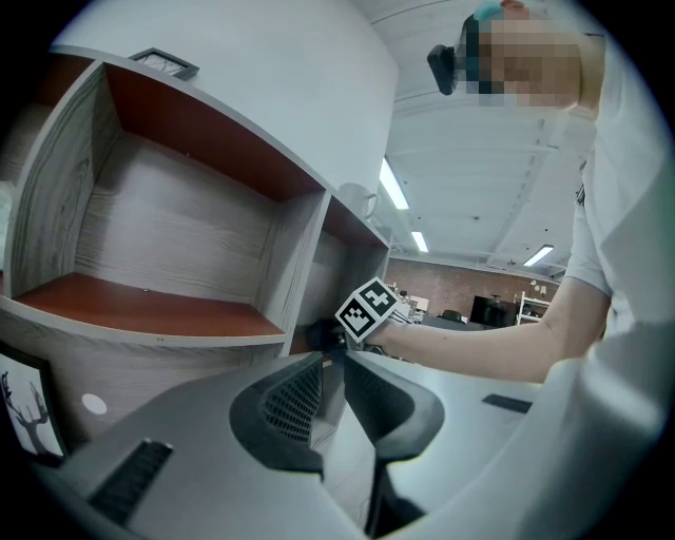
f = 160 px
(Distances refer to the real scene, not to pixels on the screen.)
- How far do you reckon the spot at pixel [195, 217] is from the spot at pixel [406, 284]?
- Best guess: 523.2cm.
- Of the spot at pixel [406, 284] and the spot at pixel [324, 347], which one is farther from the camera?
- The spot at pixel [406, 284], by depth.
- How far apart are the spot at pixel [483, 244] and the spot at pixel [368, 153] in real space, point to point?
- roughly 417.1cm
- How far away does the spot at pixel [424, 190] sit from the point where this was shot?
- 215.7cm, roughly.
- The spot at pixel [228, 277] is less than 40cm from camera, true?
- Yes.
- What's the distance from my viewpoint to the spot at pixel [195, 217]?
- I'd estimate 18.4cm.
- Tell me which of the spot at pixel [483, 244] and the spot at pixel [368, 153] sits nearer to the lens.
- The spot at pixel [368, 153] is in front.
